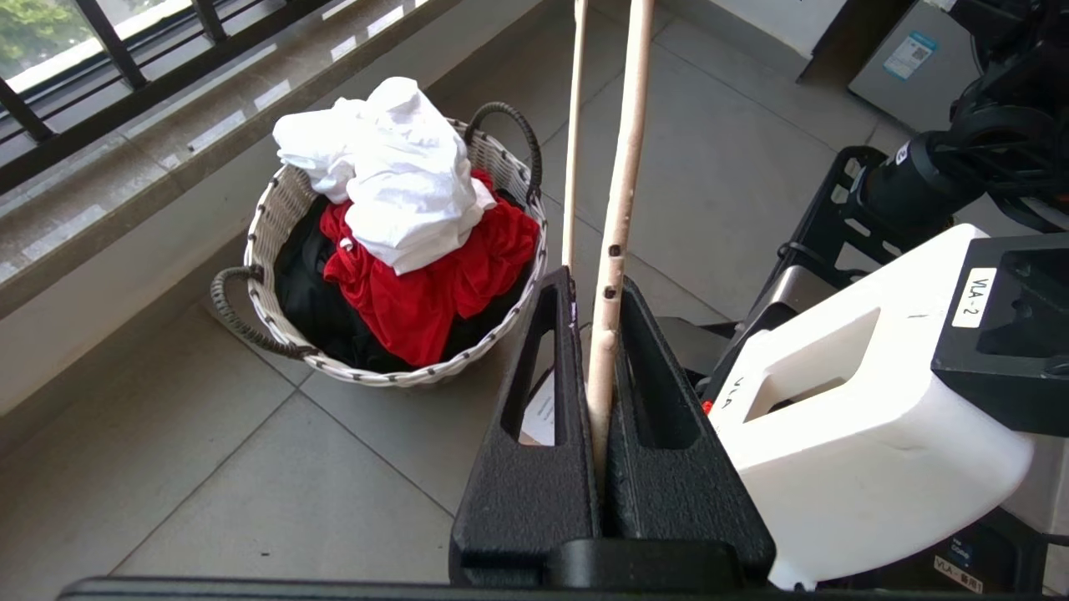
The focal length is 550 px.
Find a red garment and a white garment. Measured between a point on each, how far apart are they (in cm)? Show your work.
Red garment: at (410, 303), depth ≈ 67.6 cm
White garment: at (380, 151), depth ≈ 61.0 cm
Offset across the image ≈ 17.1 cm
Depth offset = 67.6 - 61.0 = 6.6 cm
Distance = √(offset across the image² + depth offset²) = √(17.1² + 6.6²) = 18.3 cm
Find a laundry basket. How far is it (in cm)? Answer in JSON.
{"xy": [287, 199], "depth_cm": 73.4}
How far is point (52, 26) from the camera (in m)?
0.673
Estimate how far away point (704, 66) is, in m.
1.480
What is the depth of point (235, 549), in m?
0.829
